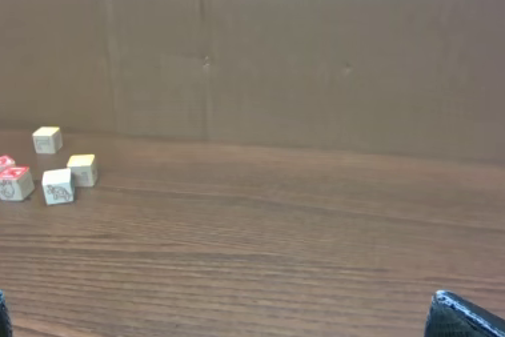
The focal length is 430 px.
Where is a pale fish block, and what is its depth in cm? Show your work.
Pixel: (15, 189)
Edge pixels: (15, 167), (15, 200)
Apparent span = 200 − 167 = 33 px
Actual span ≈ 3.9 cm
Distance from the camera = focal length × actual span ÷ apparent span = 430 × 3.9 ÷ 33 = 50.8 cm
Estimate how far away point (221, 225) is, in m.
0.452
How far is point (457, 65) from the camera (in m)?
0.529
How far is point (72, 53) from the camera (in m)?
0.654
